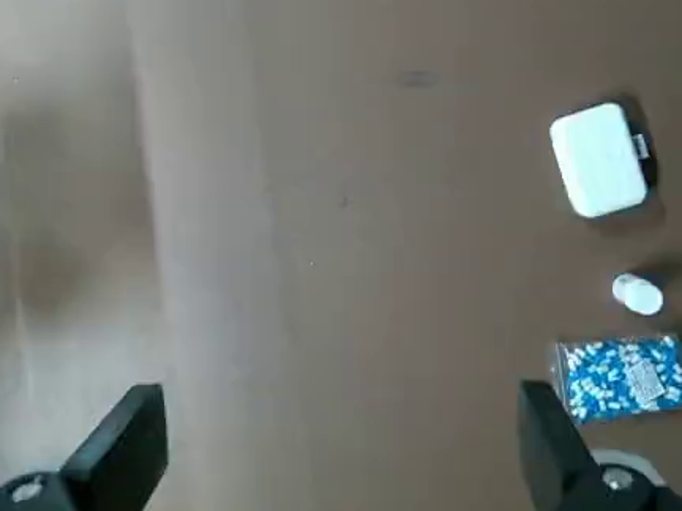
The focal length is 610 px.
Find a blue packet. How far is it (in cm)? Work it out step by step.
Position in the image: (616, 377)
Edges: (619, 338), (625, 415)
Size in pixels = sqrt((625 - 619)^2 + (415 - 338)^2) = 77 px
Physical size: about 8.2 cm
Distance from the camera = focal length * physical size / size in pixels = 610 * 8.2 / 77 = 65.0 cm
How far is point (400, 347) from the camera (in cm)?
66.6
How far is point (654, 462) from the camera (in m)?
0.659
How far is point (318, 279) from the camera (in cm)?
66.7
